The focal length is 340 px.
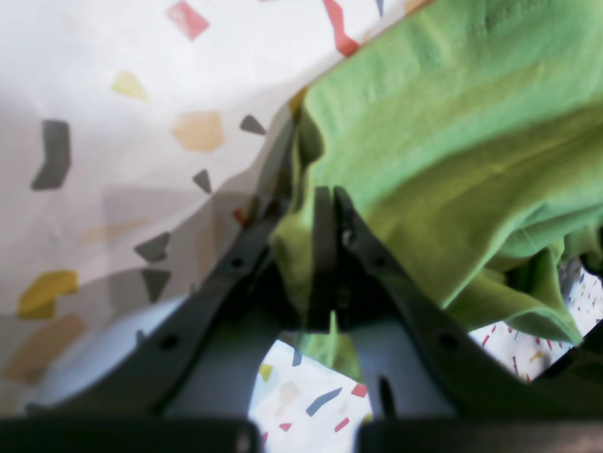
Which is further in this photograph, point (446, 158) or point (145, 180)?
point (446, 158)

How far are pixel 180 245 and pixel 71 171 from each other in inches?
1.22

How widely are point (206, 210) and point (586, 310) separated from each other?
1.471 ft

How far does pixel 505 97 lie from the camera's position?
0.500ft

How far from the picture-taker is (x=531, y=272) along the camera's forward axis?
211 mm

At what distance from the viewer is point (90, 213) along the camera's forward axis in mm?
80

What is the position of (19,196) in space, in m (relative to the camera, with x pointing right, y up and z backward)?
(-0.057, 0.006, -0.070)

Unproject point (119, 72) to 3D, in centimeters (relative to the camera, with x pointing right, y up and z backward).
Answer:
(-4.0, 3.4, -7.6)

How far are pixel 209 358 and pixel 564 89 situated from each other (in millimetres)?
207

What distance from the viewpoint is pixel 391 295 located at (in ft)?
0.242

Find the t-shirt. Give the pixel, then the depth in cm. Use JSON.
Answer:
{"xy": [469, 126], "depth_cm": 14.9}

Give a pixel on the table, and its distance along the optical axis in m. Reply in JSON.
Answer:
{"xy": [29, 94], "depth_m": 0.068}

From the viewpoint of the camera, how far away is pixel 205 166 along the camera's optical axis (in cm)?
9.4

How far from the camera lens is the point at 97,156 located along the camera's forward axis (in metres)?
0.078

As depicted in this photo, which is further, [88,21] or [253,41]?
[253,41]

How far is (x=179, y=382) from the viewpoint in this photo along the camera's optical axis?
5.7 cm

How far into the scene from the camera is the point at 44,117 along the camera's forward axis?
2.76 inches

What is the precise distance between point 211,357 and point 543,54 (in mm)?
187

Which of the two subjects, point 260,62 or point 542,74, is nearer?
point 260,62
